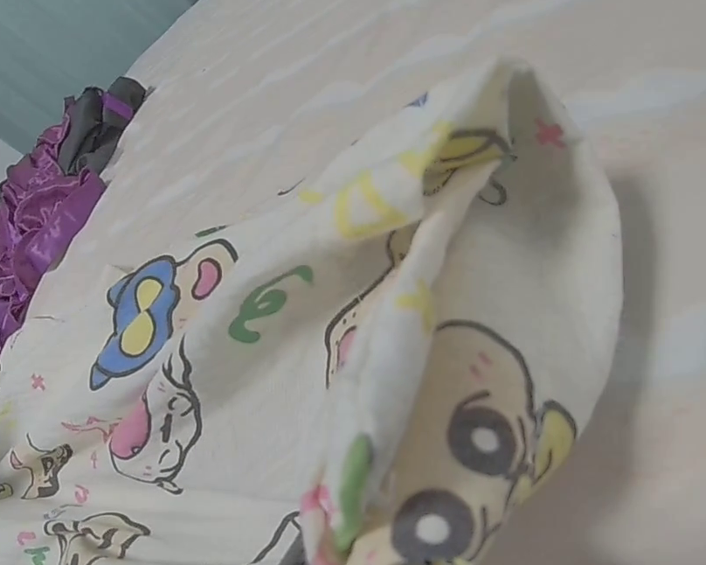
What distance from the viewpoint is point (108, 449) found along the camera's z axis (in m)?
0.121

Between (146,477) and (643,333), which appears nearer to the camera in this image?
(643,333)

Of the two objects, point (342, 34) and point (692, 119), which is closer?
point (692, 119)

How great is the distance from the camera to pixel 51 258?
0.474 meters

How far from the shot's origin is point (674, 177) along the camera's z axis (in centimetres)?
9.5

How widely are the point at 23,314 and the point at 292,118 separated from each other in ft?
1.422

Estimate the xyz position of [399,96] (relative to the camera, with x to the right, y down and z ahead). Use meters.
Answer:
(0.021, -0.081, 0.189)

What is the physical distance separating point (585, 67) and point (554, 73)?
11 mm

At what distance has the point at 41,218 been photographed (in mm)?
529

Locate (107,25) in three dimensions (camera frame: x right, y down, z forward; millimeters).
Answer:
(-965, -1004, 1489)

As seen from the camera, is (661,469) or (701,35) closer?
(661,469)

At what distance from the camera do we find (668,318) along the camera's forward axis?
0.080 metres

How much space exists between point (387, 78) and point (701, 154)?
0.146 metres

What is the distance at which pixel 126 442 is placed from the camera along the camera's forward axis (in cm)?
11.5

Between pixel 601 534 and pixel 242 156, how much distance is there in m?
0.254

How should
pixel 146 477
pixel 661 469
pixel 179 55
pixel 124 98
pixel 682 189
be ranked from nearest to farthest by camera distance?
pixel 661 469 < pixel 682 189 < pixel 146 477 < pixel 124 98 < pixel 179 55

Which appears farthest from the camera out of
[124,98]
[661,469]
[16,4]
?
[16,4]

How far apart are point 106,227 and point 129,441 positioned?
1.116 ft

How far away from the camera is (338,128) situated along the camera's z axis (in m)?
0.206

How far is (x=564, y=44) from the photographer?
142mm

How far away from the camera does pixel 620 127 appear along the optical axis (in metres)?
0.111

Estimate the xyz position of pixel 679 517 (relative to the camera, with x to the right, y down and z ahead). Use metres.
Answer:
(0.056, 0.041, 0.062)

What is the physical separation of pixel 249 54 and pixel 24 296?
385mm
